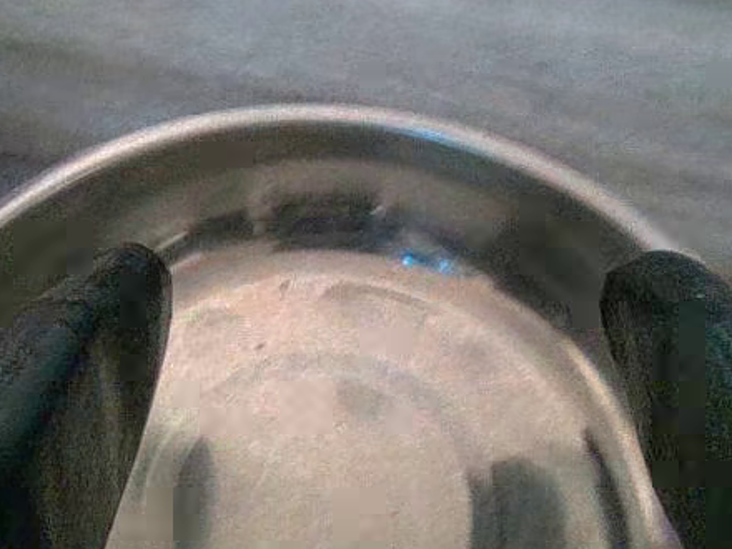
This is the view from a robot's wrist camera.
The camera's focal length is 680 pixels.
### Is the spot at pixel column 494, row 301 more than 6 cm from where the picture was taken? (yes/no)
yes

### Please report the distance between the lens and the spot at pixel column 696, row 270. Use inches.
Depth: 3.5 in.

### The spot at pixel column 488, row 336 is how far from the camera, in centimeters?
13.8 cm, roughly.

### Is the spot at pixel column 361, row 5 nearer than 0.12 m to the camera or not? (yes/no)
no

